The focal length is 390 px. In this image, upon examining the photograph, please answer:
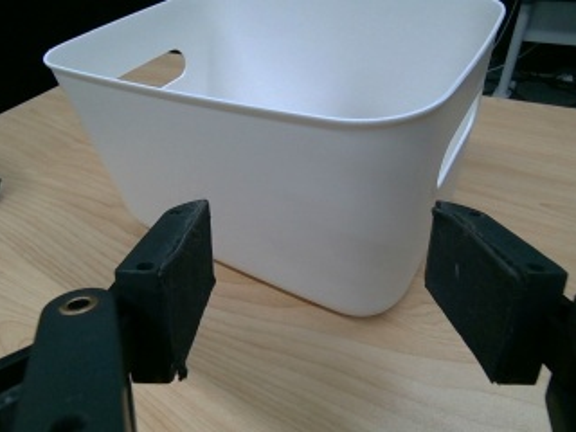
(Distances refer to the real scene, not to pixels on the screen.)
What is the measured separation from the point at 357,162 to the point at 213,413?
0.16 meters

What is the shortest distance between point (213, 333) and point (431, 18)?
262 mm

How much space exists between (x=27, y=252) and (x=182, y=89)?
19.9 cm

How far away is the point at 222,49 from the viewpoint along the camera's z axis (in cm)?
37.1

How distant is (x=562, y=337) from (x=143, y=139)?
0.722 feet

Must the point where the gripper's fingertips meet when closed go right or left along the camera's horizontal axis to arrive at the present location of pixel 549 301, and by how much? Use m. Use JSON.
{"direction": "right", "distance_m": 0.038}

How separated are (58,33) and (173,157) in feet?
3.06

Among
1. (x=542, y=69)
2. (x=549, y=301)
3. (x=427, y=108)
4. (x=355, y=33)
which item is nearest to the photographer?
(x=549, y=301)

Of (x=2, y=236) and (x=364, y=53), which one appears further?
(x=2, y=236)

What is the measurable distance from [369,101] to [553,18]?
1662 millimetres

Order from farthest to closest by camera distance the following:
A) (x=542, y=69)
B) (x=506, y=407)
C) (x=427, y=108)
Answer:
(x=542, y=69), (x=506, y=407), (x=427, y=108)

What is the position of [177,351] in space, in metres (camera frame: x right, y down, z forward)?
(-0.022, 0.027, 0.077)

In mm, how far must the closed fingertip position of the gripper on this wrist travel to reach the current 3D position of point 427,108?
74

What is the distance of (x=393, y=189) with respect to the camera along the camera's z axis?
16.8 cm

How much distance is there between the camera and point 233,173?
203 millimetres

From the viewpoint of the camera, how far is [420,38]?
283 mm

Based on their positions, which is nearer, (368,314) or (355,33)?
(368,314)

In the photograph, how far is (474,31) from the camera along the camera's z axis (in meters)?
0.26

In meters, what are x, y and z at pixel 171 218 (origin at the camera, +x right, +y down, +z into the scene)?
(-0.027, 0.001, 0.093)

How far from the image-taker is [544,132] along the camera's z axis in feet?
1.27

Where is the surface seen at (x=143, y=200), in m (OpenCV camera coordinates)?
(-0.108, -0.011, 0.290)

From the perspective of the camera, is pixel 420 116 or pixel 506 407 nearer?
pixel 420 116

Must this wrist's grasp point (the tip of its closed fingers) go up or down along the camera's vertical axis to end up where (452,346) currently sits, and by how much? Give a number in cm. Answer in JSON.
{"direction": "down", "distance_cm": 7.0}

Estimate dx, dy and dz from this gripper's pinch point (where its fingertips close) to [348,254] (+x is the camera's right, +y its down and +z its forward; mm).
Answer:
(22, 11, 90)

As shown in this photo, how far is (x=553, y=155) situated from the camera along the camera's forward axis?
1.177 ft

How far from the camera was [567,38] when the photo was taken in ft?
5.00

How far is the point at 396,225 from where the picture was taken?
0.19 m
